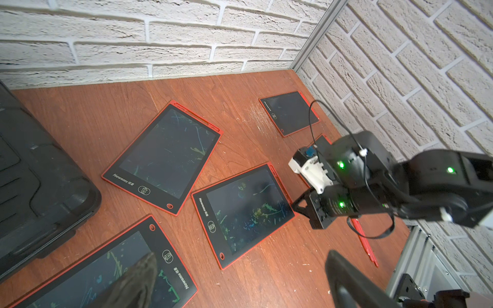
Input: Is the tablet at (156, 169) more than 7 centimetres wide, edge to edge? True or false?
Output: True
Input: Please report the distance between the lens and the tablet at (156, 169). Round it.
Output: 13 inches.
